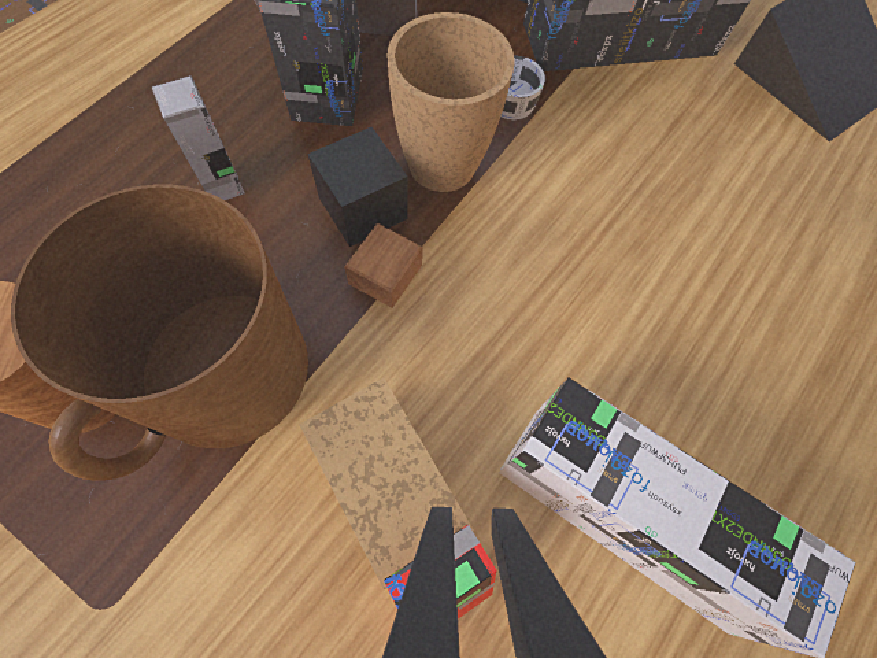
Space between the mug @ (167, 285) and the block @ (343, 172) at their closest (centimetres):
6.1 cm
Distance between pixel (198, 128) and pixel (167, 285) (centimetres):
9.2 cm
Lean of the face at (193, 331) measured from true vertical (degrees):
90°
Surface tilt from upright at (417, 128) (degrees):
4°
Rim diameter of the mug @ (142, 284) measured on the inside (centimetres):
9.6 cm
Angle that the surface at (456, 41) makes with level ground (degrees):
87°
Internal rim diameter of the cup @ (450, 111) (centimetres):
6.4 cm
